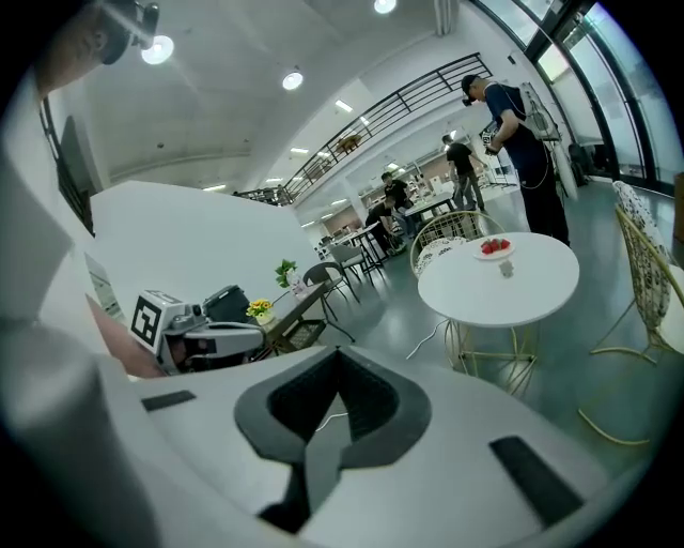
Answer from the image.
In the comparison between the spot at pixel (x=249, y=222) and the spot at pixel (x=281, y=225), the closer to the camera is the spot at pixel (x=249, y=222).
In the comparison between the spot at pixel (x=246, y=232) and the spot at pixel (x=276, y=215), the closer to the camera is the spot at pixel (x=246, y=232).
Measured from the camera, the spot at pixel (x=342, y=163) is 4.48 m away.
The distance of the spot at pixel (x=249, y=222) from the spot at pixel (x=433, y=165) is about 5.11 m.
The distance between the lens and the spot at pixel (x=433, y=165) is 3.92 m.
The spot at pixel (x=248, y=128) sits 3.54 m from the camera.
